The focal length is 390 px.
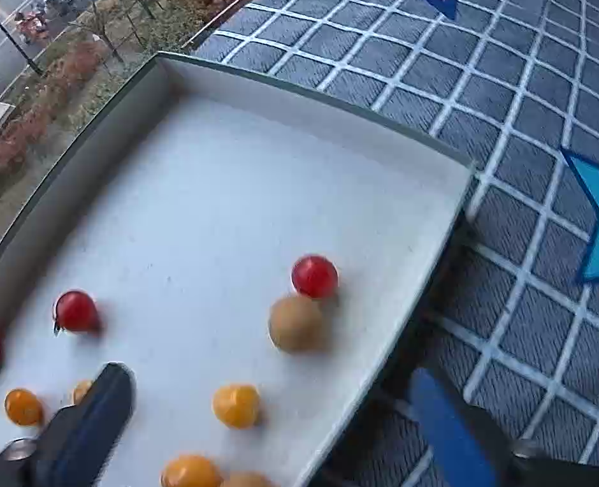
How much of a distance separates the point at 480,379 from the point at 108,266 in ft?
0.665

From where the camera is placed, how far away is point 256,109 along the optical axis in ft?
0.752

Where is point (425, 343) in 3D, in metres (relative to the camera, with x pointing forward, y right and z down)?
(0.169, 0.058, 0.045)

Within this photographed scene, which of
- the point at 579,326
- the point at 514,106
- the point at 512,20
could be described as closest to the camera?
the point at 579,326

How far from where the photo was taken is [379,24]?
26.4 centimetres

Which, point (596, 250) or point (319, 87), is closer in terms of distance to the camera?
point (596, 250)

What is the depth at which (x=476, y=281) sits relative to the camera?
0.177 metres

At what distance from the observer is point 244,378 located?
170 millimetres

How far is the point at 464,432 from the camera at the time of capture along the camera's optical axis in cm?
7.8

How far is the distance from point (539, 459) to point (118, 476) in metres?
0.181

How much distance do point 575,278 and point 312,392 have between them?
0.149 m

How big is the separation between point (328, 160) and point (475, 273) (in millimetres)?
98

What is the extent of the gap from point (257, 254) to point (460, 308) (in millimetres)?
103

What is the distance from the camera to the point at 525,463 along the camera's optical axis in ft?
0.212

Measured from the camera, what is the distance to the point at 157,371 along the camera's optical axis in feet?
0.573

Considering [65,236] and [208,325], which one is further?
[65,236]

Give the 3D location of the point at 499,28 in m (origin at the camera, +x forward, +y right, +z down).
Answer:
(0.251, 0.162, -0.173)

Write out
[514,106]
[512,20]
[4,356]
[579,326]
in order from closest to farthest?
[579,326] < [4,356] < [514,106] < [512,20]

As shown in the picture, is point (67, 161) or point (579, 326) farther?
point (67, 161)

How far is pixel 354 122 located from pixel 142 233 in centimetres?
13.1

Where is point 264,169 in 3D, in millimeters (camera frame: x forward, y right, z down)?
(216, -19, -41)

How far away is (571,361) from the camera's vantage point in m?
0.152

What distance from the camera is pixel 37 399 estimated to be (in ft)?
0.553
